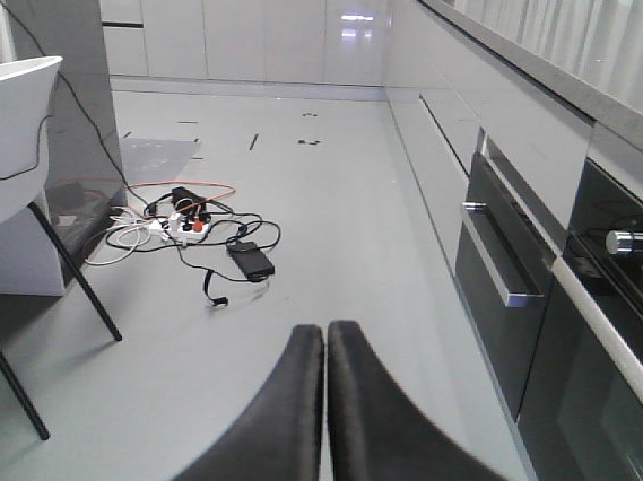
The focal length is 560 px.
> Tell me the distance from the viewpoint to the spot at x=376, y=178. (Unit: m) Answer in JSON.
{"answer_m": 2.62}
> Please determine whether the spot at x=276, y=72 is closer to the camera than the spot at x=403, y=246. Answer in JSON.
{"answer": false}
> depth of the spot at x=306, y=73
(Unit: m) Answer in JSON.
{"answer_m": 3.73}
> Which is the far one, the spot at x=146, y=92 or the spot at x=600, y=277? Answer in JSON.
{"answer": "spot at x=146, y=92"}
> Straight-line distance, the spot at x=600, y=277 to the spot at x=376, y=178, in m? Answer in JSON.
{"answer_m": 1.86}
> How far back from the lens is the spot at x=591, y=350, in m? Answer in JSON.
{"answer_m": 0.83}
